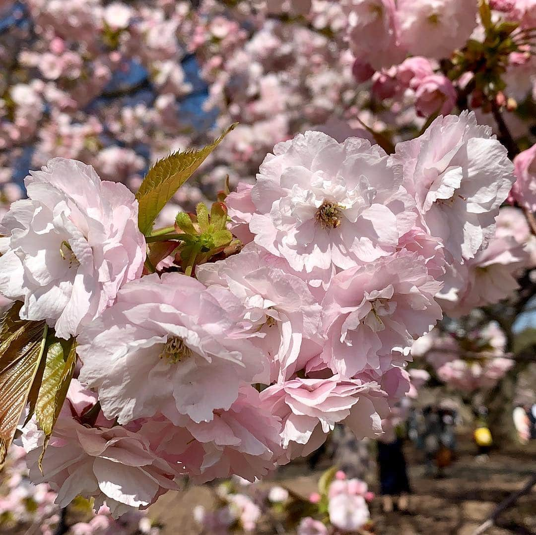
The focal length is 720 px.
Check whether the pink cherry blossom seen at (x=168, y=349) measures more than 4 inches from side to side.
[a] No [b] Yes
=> [a]
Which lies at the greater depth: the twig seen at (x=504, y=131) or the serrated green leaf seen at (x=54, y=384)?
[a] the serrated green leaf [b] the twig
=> [b]
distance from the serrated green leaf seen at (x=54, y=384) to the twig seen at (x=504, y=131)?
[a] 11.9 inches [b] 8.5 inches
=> [b]
